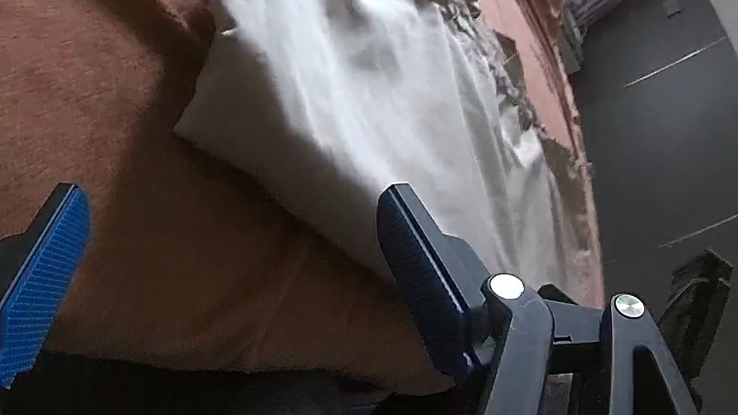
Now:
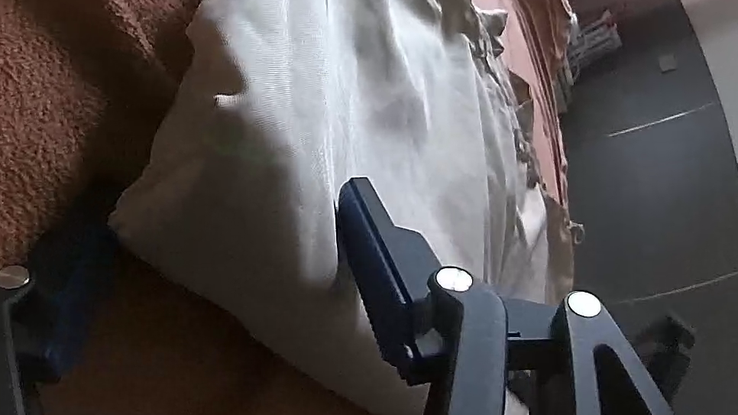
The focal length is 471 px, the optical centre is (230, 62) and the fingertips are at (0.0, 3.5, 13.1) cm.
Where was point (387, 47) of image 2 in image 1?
[354, 11]
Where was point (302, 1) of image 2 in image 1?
out of view
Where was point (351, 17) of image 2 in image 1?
out of view
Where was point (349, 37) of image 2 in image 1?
[321, 5]
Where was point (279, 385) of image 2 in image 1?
[310, 246]
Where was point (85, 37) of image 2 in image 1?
[149, 26]
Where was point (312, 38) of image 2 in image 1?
[287, 9]
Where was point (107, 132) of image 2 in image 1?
[171, 79]
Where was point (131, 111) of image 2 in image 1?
[182, 65]
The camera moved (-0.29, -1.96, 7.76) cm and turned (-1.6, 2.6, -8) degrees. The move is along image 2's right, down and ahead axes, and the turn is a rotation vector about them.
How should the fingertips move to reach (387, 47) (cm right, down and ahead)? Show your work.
Match in image 1: (354, 11)
Lens distortion: small
Without the rotation = (354, 11) rotated by (1.6, -2.6, 8) degrees = (339, 14)
Parallax in x = 339 - 387 = -48 px
Pixels from centre = 339 - 230 = 109 px
Depth = (focal length · move right - pixels from centre · move ahead) / parallax = (471 · (-0.29) - 109 · 7.76) / (-48) = (-136.59 - 845.84) / (-48) = -982.43 / (-48) = 20.5 cm
Right of the camera ≈ 7.1 cm
Down from the camera ≈ -0.7 cm
From the fingertips = (right, down, depth) - fingertips = (7.1, -0.7, 20.5) - (0.0, 3.5, 13.1) = (7.1, -4.2, 7.4) cm
Between the fingers? no
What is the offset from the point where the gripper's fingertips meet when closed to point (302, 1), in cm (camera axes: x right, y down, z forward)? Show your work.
Match in image 1: out of view, so can't triangulate
Depth by eye ≈ 13.3 cm
Right of the camera = (x - centre x) · depth / focal length = (302 - 230) · 13.3 / 471 = 2.0 cm
Down from the camera = (y - centre y) · depth / focal length = (1 - 62) · 13.3 / 471 = -1.7 cm
From the fingertips = (right, down, depth) - fingertips = (2.0, -1.7, 13.3) - (0.0, 3.5, 13.1) = (2.0, -5.2, 0.2) cm
Between the fingers? no
